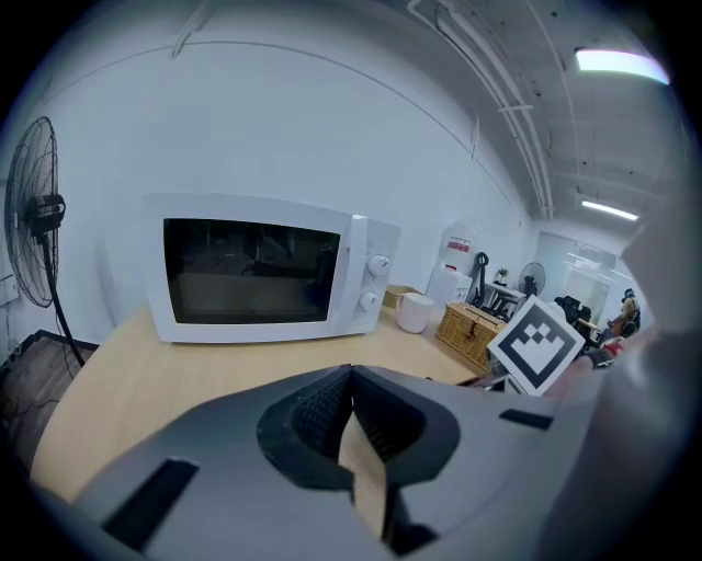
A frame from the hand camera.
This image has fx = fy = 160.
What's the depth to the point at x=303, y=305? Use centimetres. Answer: 28.8 centimetres
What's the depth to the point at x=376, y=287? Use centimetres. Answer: 33.6 centimetres
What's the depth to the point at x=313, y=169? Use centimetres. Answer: 81.0 centimetres
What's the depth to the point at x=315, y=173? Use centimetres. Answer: 82.4 centimetres
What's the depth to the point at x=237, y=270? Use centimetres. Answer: 22.2 centimetres
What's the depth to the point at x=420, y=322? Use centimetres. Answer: 42.2 centimetres
